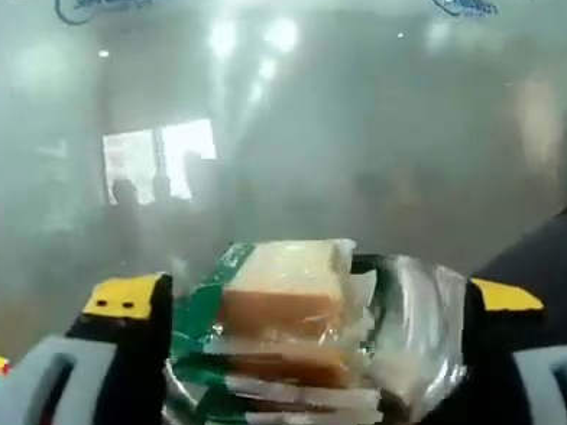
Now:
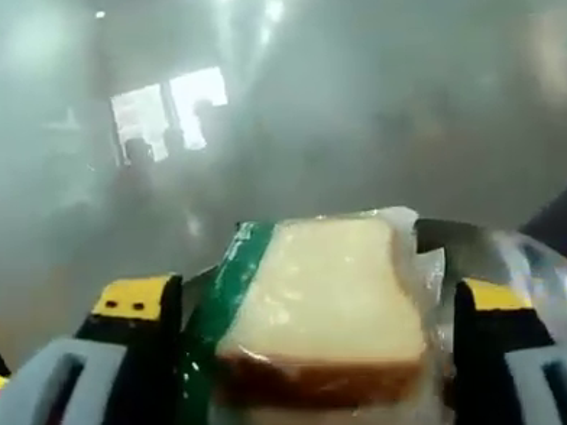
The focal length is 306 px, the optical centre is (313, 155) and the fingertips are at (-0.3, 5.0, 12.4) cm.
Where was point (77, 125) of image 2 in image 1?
[69, 156]
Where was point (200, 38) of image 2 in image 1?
[194, 90]
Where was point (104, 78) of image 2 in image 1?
[102, 115]
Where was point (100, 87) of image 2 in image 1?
[96, 123]
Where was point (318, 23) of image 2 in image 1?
[310, 85]
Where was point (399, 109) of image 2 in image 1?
[381, 172]
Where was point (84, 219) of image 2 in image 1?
[70, 247]
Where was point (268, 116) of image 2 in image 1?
[253, 172]
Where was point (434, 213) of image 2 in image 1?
[379, 251]
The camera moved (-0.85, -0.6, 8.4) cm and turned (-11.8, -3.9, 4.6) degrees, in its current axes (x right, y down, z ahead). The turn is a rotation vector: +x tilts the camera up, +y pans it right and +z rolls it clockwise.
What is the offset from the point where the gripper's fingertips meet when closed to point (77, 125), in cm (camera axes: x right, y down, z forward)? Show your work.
In image 1: (69, 156)
Lens distortion: too large to triangulate
Depth by eye ≈ 21.8 cm
Right of the camera ≈ -21.6 cm
Down from the camera ≈ -2.8 cm
From the fingertips = (right, down, depth) − fingertips = (-21.6, -2.8, 21.8) − (-0.3, 5.0, 12.4) = (-21.3, -7.8, 9.4) cm
Is that point where the fingertips would close? no
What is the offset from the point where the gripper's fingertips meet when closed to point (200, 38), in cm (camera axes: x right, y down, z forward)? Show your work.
In image 1: (194, 90)
Lens distortion: too large to triangulate
Depth by eye ≈ 24.5 cm
Right of the camera ≈ -10.1 cm
Down from the camera ≈ -10.5 cm
From the fingertips = (right, down, depth) − fingertips = (-10.1, -10.5, 24.5) − (-0.3, 5.0, 12.4) = (-9.8, -15.5, 12.1) cm
Is that point where the fingertips would close? no
